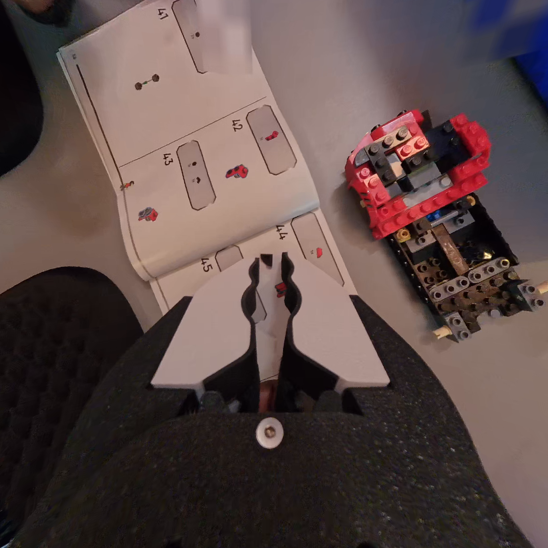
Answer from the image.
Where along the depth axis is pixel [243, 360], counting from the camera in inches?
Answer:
The distance from the camera to pixel [243, 360] is 2.7 in.
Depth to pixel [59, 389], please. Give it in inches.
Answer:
Pixel [59, 389] appears at a camera distance of 5.8 in.
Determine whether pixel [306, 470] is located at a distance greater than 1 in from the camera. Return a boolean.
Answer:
True
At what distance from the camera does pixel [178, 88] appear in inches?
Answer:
The camera is separated from pixel [178, 88] by 6.4 in.
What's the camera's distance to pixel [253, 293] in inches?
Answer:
Pixel [253, 293] has a depth from the camera of 4.0 in.
